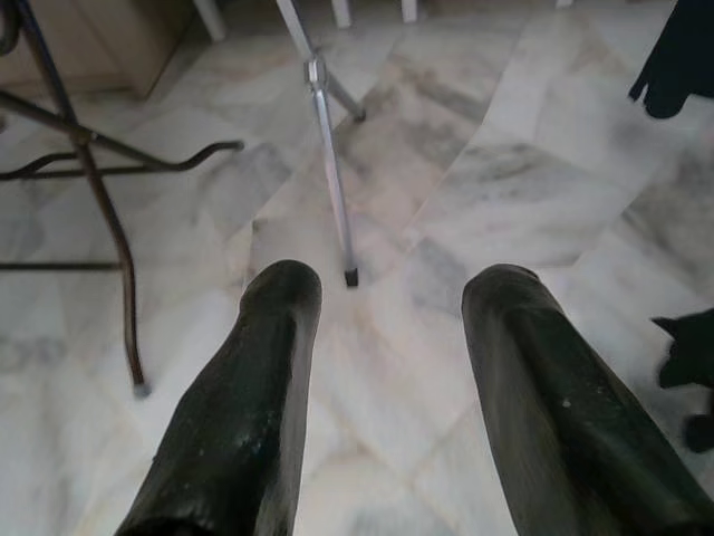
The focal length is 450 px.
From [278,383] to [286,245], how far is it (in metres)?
0.825

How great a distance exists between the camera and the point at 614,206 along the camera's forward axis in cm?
80.1

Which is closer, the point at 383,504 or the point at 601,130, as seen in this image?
the point at 383,504

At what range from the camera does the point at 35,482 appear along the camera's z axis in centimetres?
76.5

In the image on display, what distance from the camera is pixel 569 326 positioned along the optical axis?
75mm

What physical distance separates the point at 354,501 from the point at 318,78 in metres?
0.627

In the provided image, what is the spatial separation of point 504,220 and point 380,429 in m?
0.431

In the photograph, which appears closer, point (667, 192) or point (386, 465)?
point (386, 465)

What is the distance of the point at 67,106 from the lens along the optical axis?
66.9cm

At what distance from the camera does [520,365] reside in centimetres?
7.0

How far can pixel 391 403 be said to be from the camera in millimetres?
693

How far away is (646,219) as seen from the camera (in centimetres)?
77.8

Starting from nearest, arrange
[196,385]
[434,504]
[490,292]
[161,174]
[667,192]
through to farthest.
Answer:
1. [196,385]
2. [490,292]
3. [434,504]
4. [667,192]
5. [161,174]

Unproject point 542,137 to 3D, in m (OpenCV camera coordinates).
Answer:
(0.378, -0.273, 0.893)

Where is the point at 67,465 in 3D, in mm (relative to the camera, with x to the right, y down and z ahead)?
(-495, 328, 767)

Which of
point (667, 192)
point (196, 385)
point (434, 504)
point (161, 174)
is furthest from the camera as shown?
point (161, 174)

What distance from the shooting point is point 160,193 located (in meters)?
1.024

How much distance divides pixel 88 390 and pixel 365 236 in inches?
23.08

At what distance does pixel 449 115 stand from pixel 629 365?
2.000ft

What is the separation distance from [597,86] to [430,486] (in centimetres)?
85.8

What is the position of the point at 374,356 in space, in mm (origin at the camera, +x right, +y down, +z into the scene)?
(31, 136, 733)

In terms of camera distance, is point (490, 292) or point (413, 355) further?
point (413, 355)

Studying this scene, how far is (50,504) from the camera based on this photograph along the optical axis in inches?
29.15
